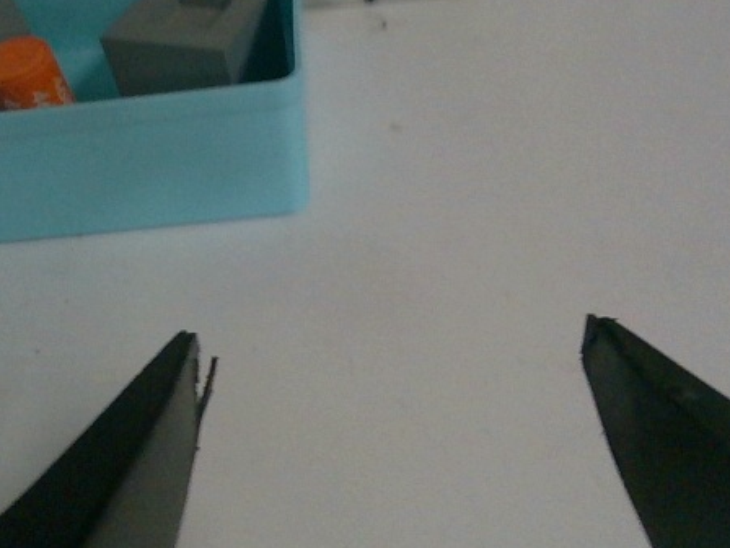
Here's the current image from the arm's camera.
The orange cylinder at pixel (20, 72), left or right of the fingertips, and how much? 7.2 inches left to line up with the orange cylinder at pixel (20, 72).
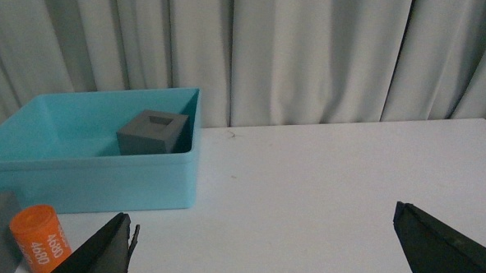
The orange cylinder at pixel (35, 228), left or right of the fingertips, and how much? 8.3 inches left to line up with the orange cylinder at pixel (35, 228).
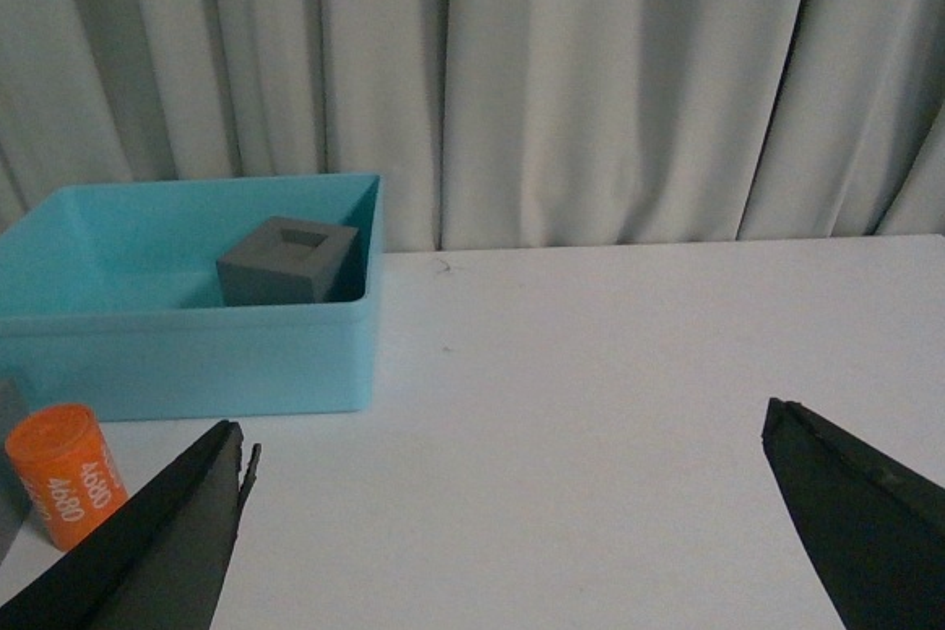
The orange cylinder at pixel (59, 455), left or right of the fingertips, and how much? 8.3 inches left to line up with the orange cylinder at pixel (59, 455).
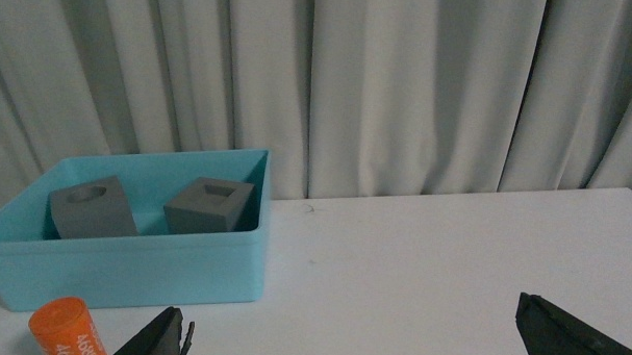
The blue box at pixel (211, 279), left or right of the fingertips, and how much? 4.2 inches left to line up with the blue box at pixel (211, 279).
